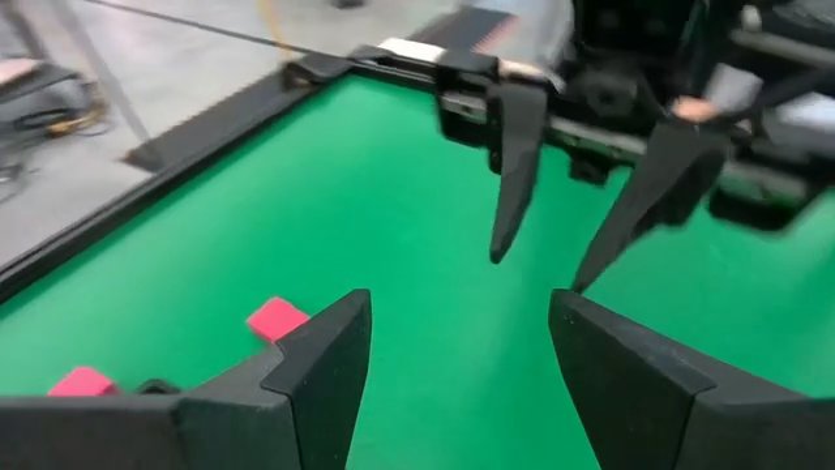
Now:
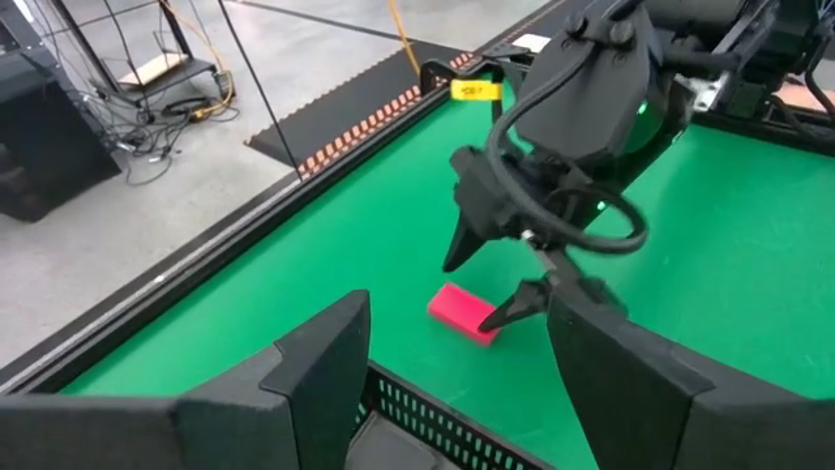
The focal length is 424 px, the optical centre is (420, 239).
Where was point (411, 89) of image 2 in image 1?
hidden
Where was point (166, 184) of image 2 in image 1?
[21, 205]
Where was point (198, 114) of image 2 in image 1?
[60, 127]
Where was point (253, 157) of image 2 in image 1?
[132, 173]
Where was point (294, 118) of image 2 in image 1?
[178, 130]
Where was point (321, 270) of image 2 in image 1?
[143, 286]
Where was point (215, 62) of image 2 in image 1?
[80, 69]
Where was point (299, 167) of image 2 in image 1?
hidden
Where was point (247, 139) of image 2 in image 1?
[123, 154]
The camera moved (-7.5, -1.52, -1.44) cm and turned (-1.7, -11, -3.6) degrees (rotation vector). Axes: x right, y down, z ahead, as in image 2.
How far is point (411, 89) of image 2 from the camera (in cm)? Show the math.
In image 1: hidden, so can't triangulate
Depth ≈ 261.4 cm
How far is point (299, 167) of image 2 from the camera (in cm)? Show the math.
In image 1: hidden, so can't triangulate
Depth ≈ 213.7 cm
